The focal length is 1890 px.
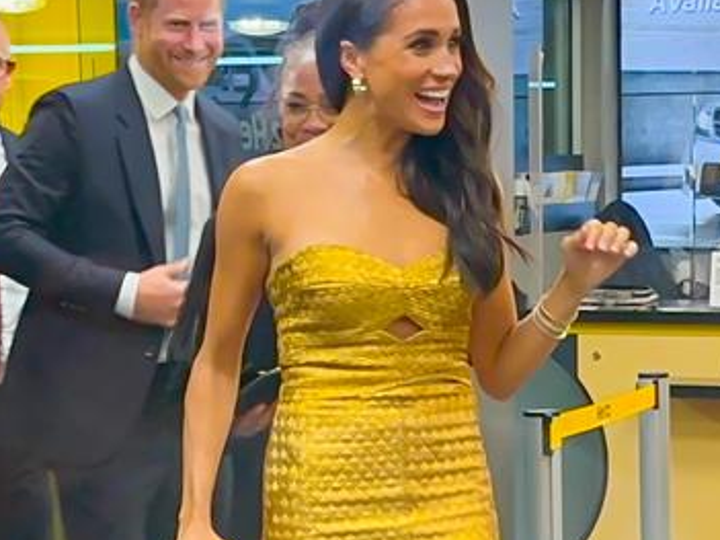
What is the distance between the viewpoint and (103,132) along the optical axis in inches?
120

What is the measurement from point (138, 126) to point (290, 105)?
0.25 meters

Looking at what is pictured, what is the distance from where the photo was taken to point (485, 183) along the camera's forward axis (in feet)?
7.77

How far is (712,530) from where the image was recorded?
5558 millimetres

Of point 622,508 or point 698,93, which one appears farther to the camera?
point 698,93

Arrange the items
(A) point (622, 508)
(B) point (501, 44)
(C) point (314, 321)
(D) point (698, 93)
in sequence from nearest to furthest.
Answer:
1. (C) point (314, 321)
2. (A) point (622, 508)
3. (B) point (501, 44)
4. (D) point (698, 93)

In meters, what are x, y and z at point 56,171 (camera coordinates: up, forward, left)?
(0.16, 3.02, 0.49)

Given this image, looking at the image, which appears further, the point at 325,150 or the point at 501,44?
the point at 501,44

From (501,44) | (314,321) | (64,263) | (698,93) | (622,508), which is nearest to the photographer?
(314,321)

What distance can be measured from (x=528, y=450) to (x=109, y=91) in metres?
0.90

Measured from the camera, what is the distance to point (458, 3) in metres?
2.35

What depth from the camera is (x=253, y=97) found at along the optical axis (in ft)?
14.3

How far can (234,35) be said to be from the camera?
16.3 feet

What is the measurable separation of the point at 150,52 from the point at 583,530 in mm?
1628

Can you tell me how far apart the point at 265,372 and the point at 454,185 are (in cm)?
58

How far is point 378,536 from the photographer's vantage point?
2.27m

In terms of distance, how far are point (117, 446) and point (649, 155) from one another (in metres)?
5.67

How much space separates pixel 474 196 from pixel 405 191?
9 centimetres

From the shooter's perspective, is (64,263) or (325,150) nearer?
(325,150)

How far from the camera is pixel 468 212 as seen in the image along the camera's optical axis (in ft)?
7.61

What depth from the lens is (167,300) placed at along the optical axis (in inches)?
117

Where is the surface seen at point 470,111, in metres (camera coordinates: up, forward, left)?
(0.20, 2.38, -0.14)

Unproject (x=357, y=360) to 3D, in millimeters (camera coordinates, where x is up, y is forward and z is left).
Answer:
(-108, 2264, 2)
